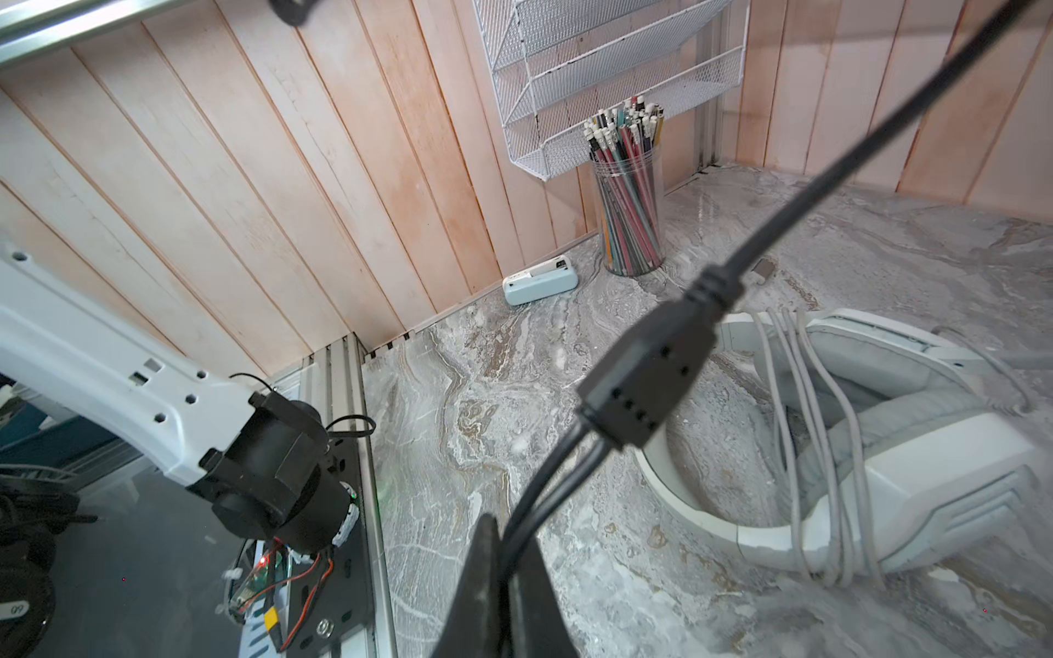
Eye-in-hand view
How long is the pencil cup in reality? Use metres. 0.15 m
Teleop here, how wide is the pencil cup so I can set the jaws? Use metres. 0.07 m
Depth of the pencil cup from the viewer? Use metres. 0.43 m
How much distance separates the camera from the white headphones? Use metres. 0.18 m
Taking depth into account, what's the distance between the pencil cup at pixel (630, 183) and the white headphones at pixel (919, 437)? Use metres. 0.33 m
